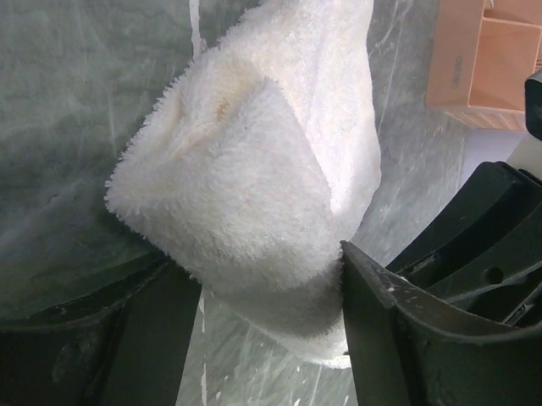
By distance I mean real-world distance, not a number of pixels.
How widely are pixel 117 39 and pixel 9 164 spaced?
4.8 centimetres

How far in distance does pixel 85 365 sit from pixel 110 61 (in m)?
0.088

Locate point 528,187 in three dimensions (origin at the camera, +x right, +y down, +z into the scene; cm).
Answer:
(13.0, -0.8, 17.8)

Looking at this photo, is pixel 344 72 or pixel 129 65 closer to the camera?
pixel 129 65

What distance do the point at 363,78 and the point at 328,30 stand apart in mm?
49

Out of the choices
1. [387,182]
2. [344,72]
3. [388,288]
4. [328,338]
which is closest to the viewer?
[388,288]

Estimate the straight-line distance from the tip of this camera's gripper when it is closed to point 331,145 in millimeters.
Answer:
67

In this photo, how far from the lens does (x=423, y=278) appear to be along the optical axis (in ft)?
0.637

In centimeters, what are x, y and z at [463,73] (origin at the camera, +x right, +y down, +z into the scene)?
(18.9, -12.7, 34.9)

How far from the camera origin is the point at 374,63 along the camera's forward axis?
26.2 cm

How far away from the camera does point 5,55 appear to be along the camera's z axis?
92 mm

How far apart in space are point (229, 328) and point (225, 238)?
0.089 m

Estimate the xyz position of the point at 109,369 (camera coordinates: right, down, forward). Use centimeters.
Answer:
(-3.1, 3.2, 7.1)

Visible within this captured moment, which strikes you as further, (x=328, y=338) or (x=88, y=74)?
(x=328, y=338)

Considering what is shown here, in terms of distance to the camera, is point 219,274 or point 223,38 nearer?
point 219,274

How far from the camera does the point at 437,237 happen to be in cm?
19.3

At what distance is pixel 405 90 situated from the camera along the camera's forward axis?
32.3 cm

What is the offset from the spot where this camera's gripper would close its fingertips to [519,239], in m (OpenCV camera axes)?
(0.118, -0.001, 0.017)

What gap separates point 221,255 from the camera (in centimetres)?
11.1

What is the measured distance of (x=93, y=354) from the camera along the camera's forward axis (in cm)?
6.6

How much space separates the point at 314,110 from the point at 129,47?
0.080 m

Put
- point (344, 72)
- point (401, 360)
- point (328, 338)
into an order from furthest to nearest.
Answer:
point (344, 72) → point (328, 338) → point (401, 360)

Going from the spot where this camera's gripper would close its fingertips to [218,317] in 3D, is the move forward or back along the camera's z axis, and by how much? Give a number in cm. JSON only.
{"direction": "forward", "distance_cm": 2.3}

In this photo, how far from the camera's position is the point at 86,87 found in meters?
0.109

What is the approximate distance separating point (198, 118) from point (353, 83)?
4.11 inches

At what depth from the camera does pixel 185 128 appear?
11.5cm

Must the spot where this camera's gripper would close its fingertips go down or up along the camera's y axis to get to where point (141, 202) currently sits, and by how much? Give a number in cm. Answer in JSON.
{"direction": "up", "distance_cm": 1.9}
